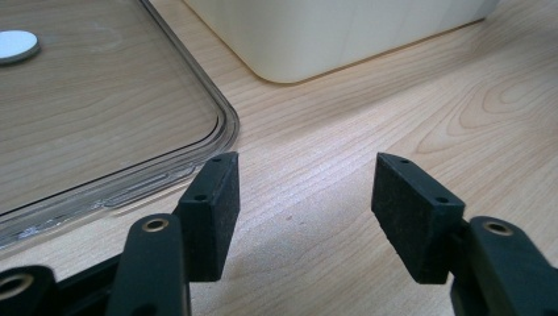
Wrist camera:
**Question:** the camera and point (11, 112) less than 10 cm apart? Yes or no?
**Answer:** no

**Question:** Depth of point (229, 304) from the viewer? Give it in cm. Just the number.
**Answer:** 10.6

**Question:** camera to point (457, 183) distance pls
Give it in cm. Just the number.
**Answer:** 15.3

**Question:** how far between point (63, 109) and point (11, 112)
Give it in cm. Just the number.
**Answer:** 2.6

